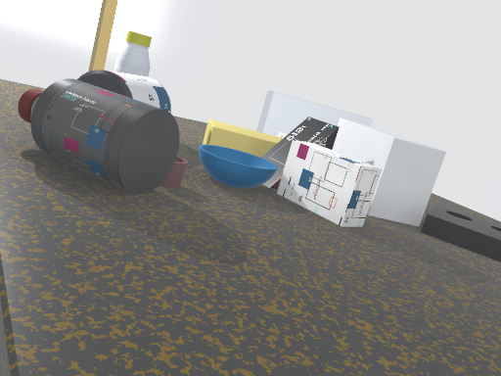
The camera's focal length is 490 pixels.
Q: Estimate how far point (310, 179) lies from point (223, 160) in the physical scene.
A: 0.087 m
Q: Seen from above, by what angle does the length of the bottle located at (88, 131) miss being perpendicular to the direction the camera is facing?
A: 29°
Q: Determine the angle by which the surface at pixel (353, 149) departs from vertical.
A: 0°
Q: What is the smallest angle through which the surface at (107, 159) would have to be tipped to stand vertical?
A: 15°
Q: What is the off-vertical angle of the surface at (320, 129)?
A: 42°
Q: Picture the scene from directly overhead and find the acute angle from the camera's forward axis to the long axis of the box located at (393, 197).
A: 15°
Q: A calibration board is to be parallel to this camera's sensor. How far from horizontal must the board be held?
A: 78°
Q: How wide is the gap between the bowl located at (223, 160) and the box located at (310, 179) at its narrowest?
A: 0.007 m
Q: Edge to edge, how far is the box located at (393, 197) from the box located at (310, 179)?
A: 0.054 m
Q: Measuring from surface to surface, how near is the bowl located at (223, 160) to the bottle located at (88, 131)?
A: 0.069 m
